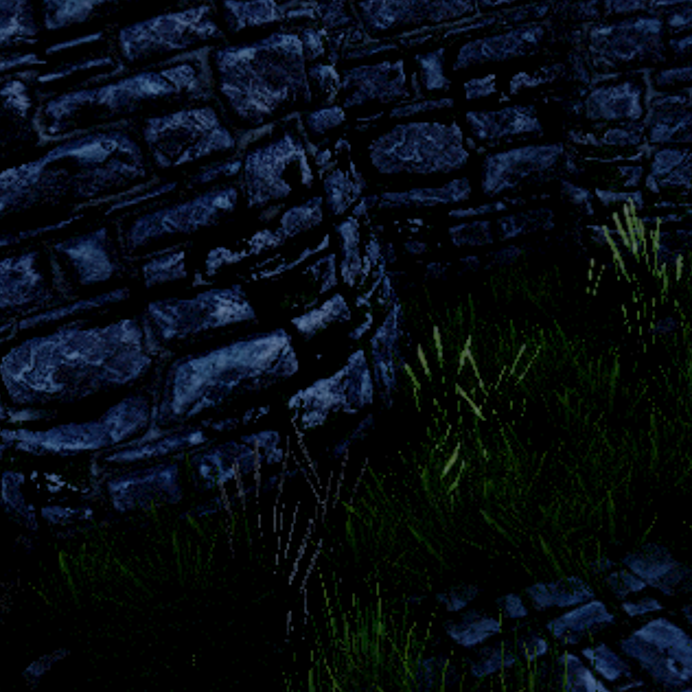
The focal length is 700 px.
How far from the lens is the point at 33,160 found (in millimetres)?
4792

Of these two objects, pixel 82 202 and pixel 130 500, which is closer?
pixel 82 202

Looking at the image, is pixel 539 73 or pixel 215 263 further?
pixel 539 73

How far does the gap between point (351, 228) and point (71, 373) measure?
8.66 feet

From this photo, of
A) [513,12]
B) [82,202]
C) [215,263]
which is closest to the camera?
[82,202]

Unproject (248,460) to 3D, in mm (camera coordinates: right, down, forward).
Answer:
(-788, 845, 5716)

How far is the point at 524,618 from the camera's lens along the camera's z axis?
4.35 meters

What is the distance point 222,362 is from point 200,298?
1.74ft

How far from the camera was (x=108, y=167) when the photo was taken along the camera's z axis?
4.95 meters

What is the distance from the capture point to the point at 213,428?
224 inches

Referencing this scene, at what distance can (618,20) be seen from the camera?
7.43m

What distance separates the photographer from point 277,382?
19.0ft

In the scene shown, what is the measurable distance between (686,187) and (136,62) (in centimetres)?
587

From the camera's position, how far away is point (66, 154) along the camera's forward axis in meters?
4.81

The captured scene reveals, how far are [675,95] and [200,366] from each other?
224 inches

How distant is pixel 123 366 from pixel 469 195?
527 cm

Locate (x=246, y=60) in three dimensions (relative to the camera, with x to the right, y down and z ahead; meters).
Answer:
(-0.77, -2.21, 5.06)

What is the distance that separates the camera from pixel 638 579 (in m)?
4.47

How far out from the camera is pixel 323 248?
5.93 metres

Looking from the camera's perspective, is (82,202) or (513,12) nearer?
(82,202)

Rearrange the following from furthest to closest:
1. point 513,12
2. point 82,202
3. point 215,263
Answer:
point 513,12, point 215,263, point 82,202

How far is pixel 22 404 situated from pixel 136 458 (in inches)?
40.0

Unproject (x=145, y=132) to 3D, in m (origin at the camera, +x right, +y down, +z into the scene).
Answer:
(-1.51, -1.60, 4.94)
